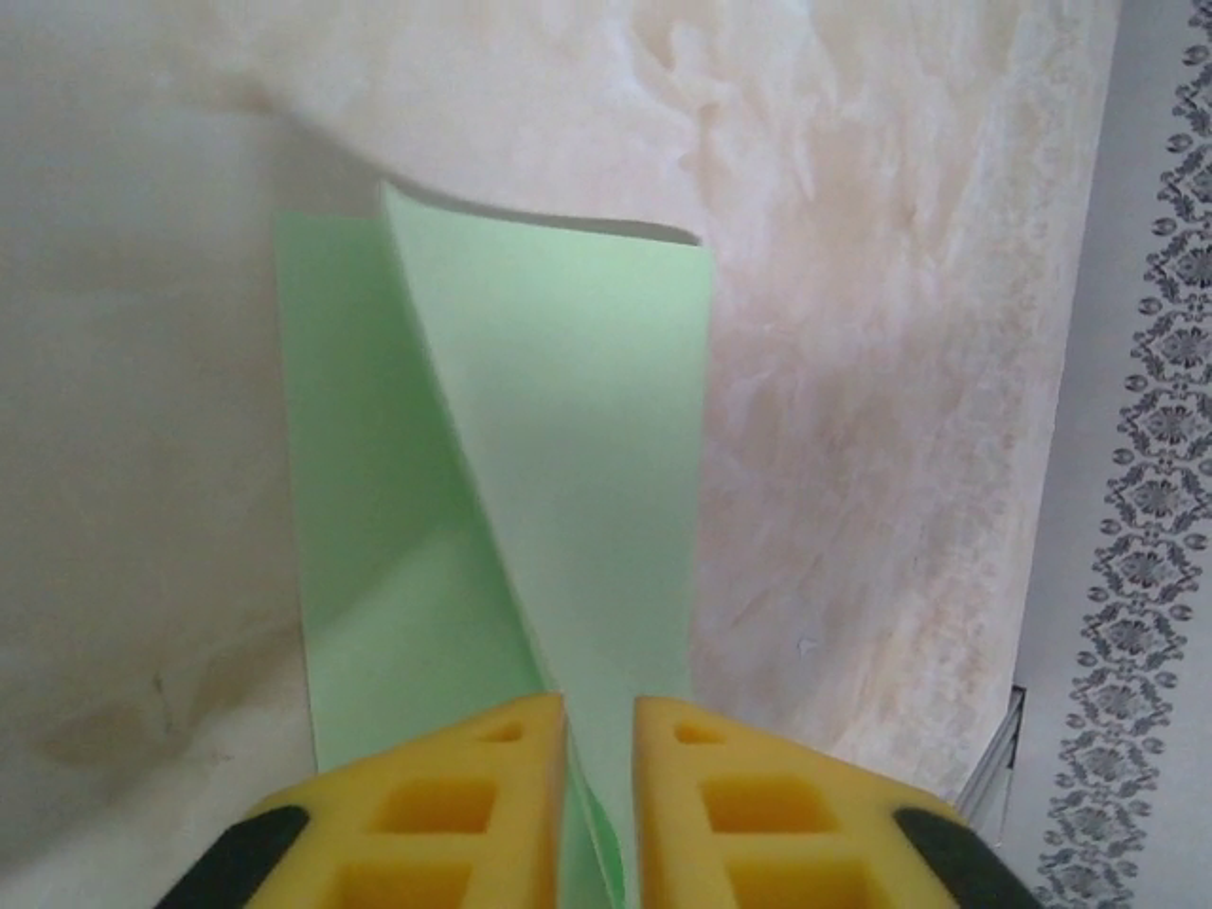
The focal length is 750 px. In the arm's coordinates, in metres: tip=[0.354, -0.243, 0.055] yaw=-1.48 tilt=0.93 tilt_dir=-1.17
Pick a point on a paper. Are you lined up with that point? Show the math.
Paper: pixel (495, 474)
Spot straight below the gripper: (401, 645)
Offset right in the image ~ 0.020 m
Offset up in the image ~ 0.024 m
Image right, in the arm's axes = (cos(yaw), sin(yaw)) = (cos(-1.48), sin(-1.48)) = (0.091, -0.996)
Image up, in the arm's axes = (-sin(yaw), cos(yaw)) = (0.996, 0.091)
Move = offset right * image right + offset up * image up = 0.020 * (0.091, -0.996) + 0.024 * (0.996, 0.091) = (0.026, -0.018) m
Goal = tip + move = (0.354, -0.243) + (0.026, -0.018) = (0.380, -0.261) m
Distance to move = sqrt(0.026**2 + (-0.018)**2) = 0.032 m
Lined up (within 0.02 m)? 0.032 >= 0.02, so no
